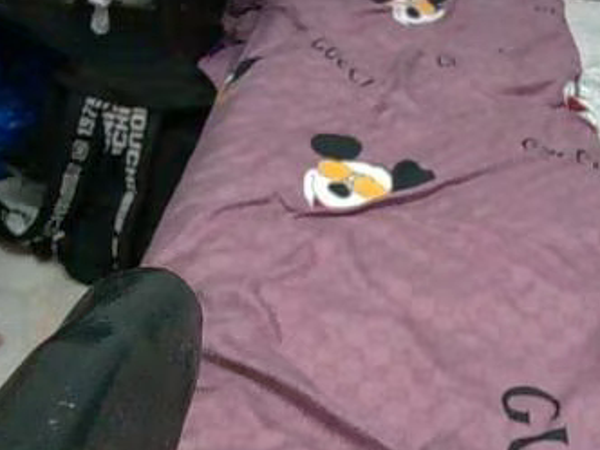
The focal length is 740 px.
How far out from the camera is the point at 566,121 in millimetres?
859

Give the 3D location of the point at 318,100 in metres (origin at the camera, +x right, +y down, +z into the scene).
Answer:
(0.023, -0.144, 0.863)

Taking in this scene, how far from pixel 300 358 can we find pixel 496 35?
698 mm

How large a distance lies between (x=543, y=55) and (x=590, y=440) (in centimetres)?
67.7

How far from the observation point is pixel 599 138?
85.4 centimetres

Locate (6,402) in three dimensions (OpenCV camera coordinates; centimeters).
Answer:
(-2.6, 1.6, 6.8)

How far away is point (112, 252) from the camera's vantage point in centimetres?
115.0

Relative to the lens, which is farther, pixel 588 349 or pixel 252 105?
pixel 252 105

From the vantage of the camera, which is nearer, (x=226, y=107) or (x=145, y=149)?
(x=226, y=107)

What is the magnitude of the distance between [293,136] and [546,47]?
45.2cm

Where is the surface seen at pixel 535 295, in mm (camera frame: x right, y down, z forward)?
(196, 58, 589)

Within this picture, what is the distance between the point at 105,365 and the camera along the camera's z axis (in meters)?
0.07

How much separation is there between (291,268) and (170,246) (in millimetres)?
118

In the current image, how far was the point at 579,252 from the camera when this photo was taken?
0.65 meters

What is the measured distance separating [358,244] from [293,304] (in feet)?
0.34

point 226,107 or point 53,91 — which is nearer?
point 226,107

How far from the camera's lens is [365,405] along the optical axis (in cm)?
48.5

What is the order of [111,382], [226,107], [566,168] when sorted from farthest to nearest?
[226,107] > [566,168] > [111,382]

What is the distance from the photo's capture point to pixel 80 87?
1103 millimetres

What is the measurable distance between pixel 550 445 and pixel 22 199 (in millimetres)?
1099

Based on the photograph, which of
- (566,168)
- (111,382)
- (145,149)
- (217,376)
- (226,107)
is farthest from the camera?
(145,149)

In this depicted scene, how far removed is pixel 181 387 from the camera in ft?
0.32

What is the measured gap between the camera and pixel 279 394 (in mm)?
498
